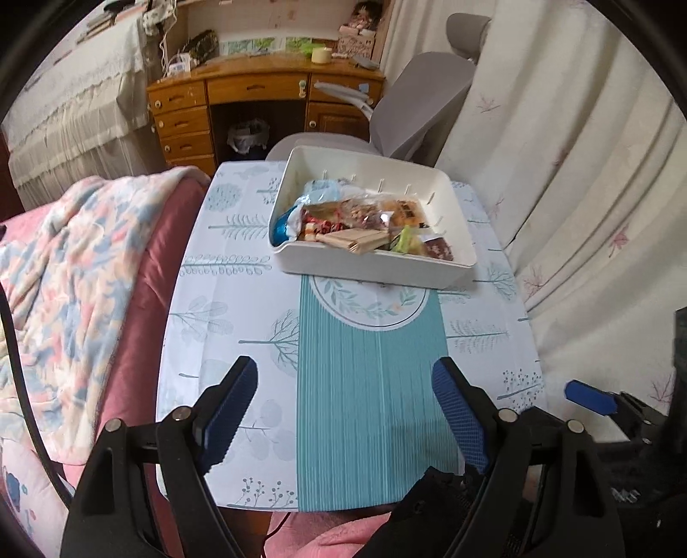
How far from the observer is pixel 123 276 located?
46.1cm

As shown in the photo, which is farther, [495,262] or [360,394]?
[495,262]

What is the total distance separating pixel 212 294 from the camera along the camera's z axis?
375mm

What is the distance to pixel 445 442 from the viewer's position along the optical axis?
316 millimetres

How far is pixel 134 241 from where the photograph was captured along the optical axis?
49.2cm

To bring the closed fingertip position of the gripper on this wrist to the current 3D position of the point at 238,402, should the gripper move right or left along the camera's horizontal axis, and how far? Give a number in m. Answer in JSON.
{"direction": "left", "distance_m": 0.040}

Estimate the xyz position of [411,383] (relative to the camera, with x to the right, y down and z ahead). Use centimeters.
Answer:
(9.9, 13.1, 35.4)

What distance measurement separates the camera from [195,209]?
2.298ft

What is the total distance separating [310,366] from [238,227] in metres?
0.28

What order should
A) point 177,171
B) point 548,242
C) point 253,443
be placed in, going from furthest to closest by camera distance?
point 177,171 → point 548,242 → point 253,443

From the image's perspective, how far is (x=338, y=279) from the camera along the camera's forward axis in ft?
1.38

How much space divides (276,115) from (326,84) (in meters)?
0.72

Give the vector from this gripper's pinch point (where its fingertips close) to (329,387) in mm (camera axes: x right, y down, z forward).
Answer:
(-17, 93, 207)

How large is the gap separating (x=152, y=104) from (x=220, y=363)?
1380mm

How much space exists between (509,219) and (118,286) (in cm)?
90.2

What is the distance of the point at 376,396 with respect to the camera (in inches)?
13.35

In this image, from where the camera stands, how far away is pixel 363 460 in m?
0.29

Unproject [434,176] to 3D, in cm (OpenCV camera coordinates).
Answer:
(19.1, -23.9, 48.7)

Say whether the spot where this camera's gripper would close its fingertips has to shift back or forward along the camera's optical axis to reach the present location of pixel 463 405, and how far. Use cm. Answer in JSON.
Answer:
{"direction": "back", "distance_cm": 4.8}

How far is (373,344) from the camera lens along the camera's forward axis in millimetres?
376

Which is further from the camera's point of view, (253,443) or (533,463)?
(253,443)

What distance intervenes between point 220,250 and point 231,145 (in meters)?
1.28

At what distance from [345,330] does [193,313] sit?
0.764 ft

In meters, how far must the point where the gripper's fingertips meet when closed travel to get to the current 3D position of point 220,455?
0.07

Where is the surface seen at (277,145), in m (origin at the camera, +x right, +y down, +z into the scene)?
(-0.257, -0.583, 0.918)

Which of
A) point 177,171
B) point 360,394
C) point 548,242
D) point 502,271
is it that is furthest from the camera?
point 177,171

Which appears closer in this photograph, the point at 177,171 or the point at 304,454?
the point at 304,454
